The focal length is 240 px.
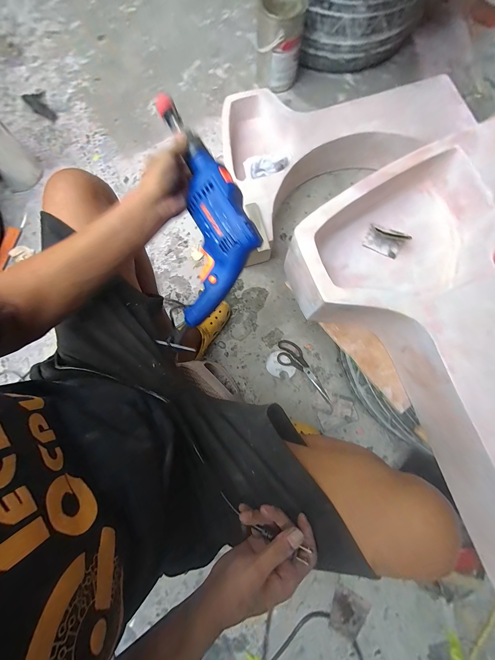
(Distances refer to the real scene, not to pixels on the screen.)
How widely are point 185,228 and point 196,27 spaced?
1.082 meters

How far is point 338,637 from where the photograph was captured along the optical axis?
2.055ft

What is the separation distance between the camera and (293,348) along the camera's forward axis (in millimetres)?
772

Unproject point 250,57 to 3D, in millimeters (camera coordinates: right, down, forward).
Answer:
(12, -1140, 1000)

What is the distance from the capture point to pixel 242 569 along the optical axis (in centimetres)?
27.2

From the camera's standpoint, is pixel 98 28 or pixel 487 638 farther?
pixel 98 28

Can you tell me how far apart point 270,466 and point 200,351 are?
420 mm

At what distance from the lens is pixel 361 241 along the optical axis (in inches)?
19.25

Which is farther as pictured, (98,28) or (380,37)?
(98,28)

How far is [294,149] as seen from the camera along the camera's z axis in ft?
2.590

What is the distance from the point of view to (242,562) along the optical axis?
279 mm

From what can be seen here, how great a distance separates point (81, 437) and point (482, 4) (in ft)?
6.903

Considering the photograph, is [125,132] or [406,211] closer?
[406,211]

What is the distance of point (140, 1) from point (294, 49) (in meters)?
0.873

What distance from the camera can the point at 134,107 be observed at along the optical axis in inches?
37.76

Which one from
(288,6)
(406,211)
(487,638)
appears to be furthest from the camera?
(288,6)

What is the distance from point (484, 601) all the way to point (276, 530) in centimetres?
79.0

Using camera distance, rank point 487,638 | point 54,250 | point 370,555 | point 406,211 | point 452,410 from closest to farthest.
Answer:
point 370,555, point 54,250, point 452,410, point 406,211, point 487,638

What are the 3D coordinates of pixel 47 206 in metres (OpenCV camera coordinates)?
(-0.325, -0.200, 0.389)

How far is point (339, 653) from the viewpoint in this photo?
2.027ft

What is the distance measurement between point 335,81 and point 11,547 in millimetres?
1527

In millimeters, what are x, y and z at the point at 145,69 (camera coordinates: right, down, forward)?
(-428, -1089, 999)

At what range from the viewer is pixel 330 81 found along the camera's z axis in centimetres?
98.5
